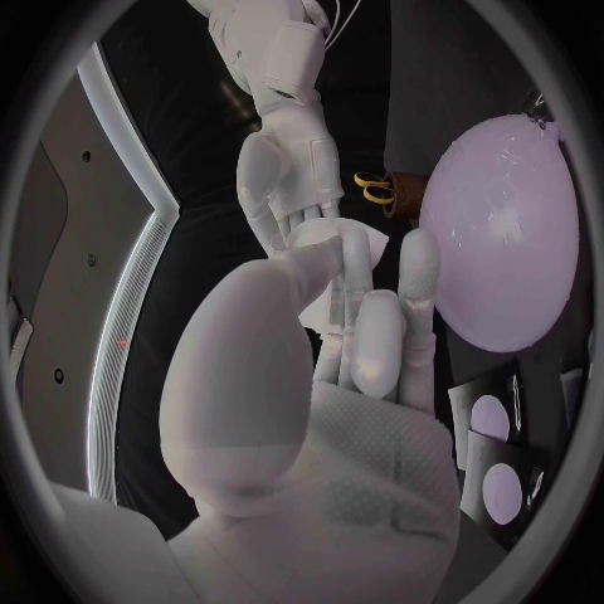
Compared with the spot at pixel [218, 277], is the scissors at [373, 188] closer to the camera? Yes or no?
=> Yes
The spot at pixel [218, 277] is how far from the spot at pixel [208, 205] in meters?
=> 0.588 metres
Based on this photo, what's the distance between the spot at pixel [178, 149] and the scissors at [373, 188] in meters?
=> 1.330 metres
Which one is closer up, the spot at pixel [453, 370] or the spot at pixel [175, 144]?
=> The spot at pixel [453, 370]
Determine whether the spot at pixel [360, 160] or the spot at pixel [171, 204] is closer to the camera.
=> The spot at pixel [360, 160]
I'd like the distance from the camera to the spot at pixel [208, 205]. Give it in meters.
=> 1.056 metres
